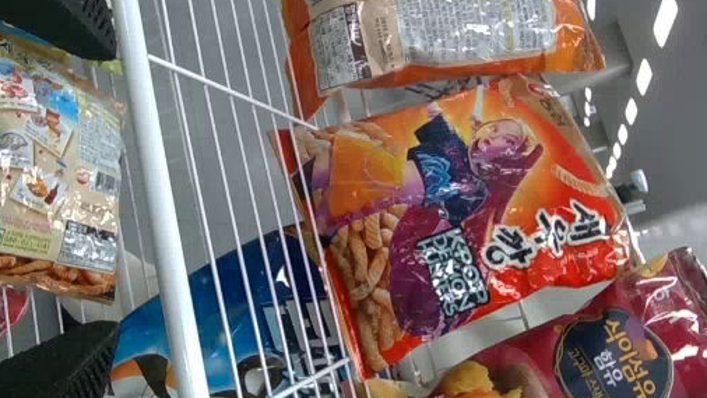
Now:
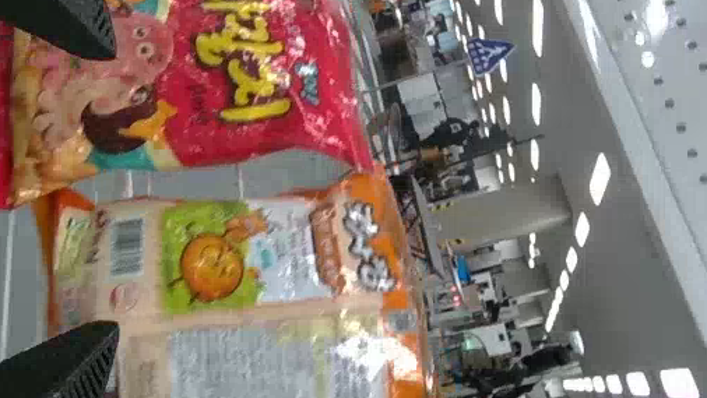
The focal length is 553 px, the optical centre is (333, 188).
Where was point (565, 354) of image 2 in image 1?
[628, 193]
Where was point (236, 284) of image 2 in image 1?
out of view
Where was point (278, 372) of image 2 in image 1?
[477, 19]
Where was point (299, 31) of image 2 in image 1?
out of view
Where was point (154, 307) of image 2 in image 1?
out of view
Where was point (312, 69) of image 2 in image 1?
out of view
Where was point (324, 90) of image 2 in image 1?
out of view
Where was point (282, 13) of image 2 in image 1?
out of view
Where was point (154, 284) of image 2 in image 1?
out of view
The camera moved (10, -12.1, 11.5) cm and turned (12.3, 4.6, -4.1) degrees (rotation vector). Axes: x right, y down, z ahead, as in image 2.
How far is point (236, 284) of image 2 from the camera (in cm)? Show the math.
Match in image 1: out of view, so can't triangulate
Depth by eye ≈ 29.1 cm
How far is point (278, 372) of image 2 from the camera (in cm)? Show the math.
Match in image 1: (477, 19)
Lens distortion: small
Corrected for the turn = (477, 19) rotated by (-12.3, -4.6, 4.1) degrees = (433, 153)
Shift in y = 153 - 372 = -219 px
Pixels from centre = 153 - 188 = -35 px
Depth = (focal length * move down - pixels from centre * move ahead) / shift = (553 * (-12.1) - (-35) * 11.5) / (-219) = (-6691.3 - (-402.5)) / (-219) = -6288.8 / (-219) = 28.7 cm
